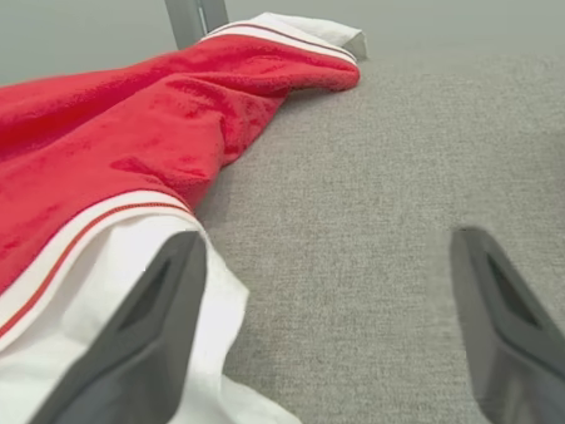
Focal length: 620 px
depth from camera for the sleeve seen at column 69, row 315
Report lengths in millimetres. 232 millimetres
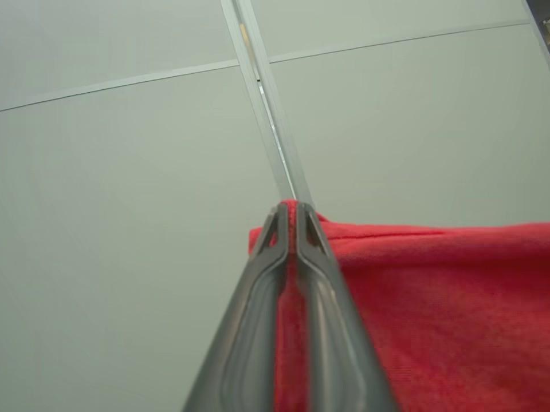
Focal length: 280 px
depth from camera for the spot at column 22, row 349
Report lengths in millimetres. 530 millimetres
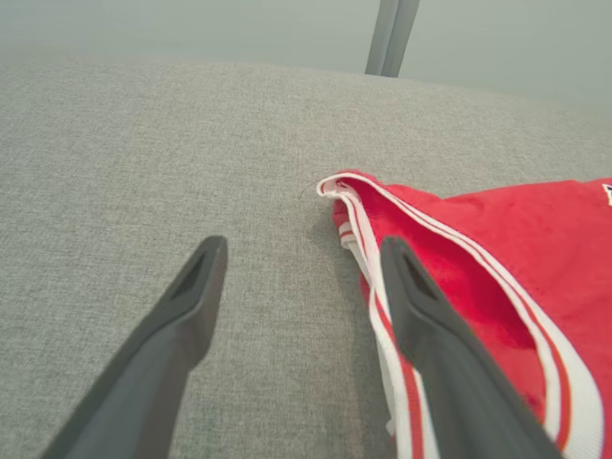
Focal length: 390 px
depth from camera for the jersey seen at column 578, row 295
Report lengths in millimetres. 169 millimetres
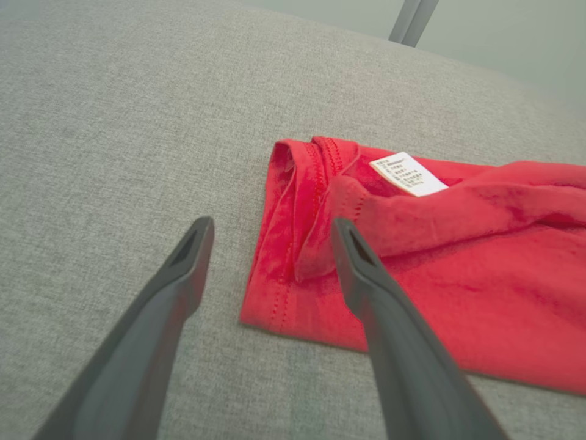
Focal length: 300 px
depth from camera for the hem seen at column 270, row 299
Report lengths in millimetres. 123 millimetres
